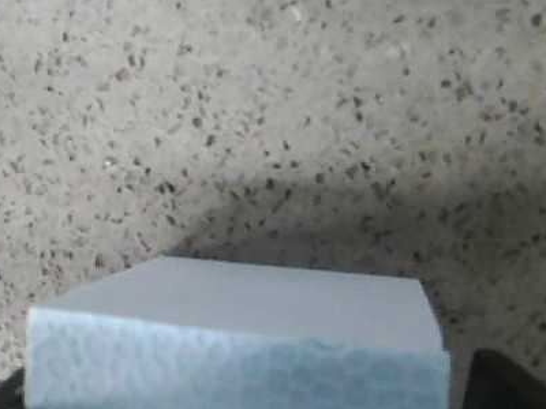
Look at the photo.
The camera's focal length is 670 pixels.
**Question:** Which is closer to where the photo was taken from, the spot at pixel column 380, row 387 or the spot at pixel column 283, row 60?
**Answer:** The spot at pixel column 380, row 387.

**Question:** Which is closer to where the photo was taken from, the spot at pixel column 291, row 382 or the spot at pixel column 324, row 117?
**Answer:** The spot at pixel column 291, row 382.

**Question:** Which is closer to where the photo was taken from, the spot at pixel column 516, row 368 or the spot at pixel column 41, row 247?
**Answer:** The spot at pixel column 516, row 368.

**Question:** Looking at this photo, what's the depth of the spot at pixel column 400, row 348?
**Answer:** Approximately 8.9 cm.

**Question:** how far the spot at pixel column 291, row 382 from the spot at pixel column 41, row 247
**Answer:** Approximately 9.2 cm.

